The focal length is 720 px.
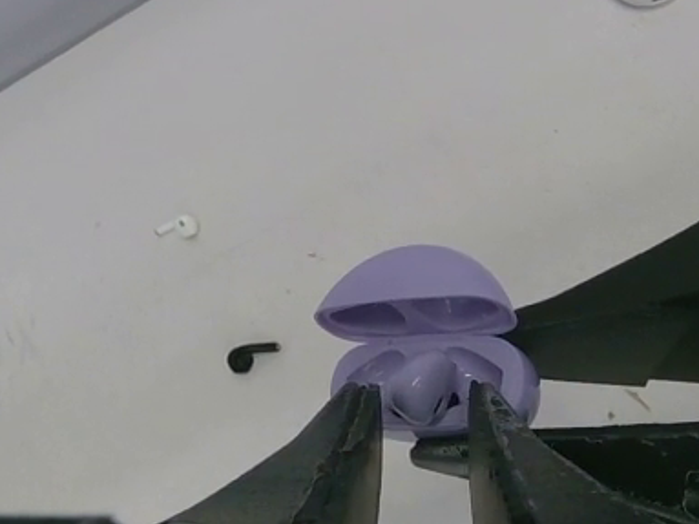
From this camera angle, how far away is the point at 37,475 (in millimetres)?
472

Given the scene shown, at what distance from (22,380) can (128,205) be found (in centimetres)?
14.1

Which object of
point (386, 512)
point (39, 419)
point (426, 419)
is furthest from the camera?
point (39, 419)

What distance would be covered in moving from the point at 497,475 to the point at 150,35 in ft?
1.878

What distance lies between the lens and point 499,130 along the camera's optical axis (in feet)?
1.484

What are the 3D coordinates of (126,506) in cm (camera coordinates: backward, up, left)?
(-44.0, -14.9, 13.5)

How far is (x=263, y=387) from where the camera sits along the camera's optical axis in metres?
0.440

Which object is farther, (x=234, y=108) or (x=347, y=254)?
(x=234, y=108)

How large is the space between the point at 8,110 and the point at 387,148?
340mm

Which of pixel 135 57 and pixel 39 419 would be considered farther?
pixel 135 57

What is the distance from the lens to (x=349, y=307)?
16.3 cm

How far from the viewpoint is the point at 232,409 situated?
44.1cm

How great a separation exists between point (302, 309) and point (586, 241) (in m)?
0.177

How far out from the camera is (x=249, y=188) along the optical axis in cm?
50.3

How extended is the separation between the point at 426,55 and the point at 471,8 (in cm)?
4.6

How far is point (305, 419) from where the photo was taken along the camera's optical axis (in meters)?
0.422

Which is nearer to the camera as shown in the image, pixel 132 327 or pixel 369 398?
pixel 369 398

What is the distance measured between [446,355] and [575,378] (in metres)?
0.041

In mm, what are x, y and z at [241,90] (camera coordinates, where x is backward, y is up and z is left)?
(-541, 124, 77)

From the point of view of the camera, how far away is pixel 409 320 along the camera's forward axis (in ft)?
0.520

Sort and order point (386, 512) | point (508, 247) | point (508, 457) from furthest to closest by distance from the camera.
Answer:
point (508, 247)
point (386, 512)
point (508, 457)

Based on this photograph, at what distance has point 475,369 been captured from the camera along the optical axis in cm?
15.5

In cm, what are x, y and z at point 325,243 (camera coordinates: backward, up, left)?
(-46.4, 1.1, 1.4)
